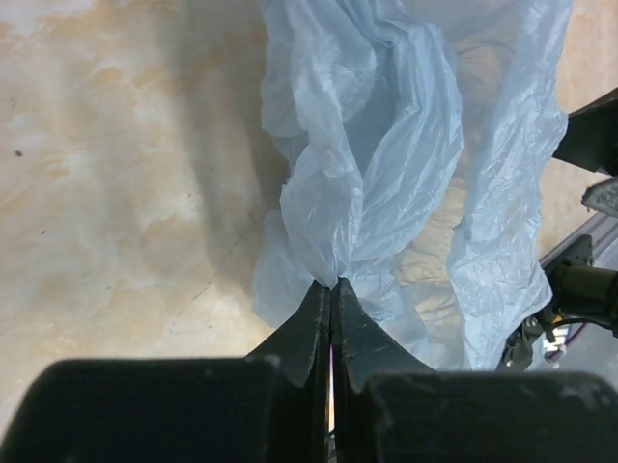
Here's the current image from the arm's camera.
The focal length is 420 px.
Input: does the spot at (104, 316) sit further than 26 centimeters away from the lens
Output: nope
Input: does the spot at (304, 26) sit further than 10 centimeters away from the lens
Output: yep
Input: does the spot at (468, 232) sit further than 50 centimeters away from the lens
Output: nope
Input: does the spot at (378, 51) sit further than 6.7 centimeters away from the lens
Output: yep
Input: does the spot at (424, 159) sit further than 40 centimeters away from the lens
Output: nope
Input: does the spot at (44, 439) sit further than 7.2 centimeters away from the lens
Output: nope
